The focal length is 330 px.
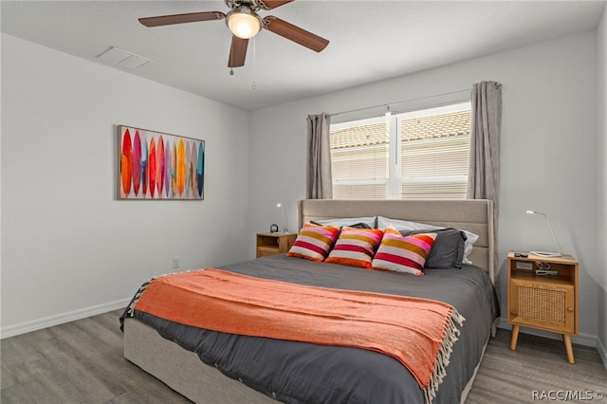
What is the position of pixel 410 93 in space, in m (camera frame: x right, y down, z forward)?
(1.19, -1.21, 3.70)

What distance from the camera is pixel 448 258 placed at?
9.17ft

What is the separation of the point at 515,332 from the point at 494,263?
0.61 m

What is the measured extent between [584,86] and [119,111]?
177 inches

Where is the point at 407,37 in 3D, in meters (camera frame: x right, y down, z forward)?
(0.90, -1.42, 2.86)

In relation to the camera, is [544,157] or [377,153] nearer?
[544,157]

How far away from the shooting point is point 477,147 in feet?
10.5

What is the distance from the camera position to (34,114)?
3.06m

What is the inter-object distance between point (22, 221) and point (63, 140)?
83 cm

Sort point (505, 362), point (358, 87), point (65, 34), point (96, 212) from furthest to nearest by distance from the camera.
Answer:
point (358, 87) → point (96, 212) → point (65, 34) → point (505, 362)

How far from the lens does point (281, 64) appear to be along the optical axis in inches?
136

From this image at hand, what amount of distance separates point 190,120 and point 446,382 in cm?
409

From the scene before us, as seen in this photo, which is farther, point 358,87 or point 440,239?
point 358,87

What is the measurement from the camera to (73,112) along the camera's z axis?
3.31 m

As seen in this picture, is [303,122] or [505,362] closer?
[505,362]

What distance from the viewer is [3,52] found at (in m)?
2.87

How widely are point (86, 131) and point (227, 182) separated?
1.93 m

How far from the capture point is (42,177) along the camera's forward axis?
122 inches

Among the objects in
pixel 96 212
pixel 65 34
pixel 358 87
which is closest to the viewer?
pixel 65 34

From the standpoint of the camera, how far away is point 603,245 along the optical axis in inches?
99.1

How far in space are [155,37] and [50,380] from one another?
2.75 m

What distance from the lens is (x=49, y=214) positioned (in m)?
3.15

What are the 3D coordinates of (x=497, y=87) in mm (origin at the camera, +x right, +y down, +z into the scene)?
(1838, -1083, 3137)
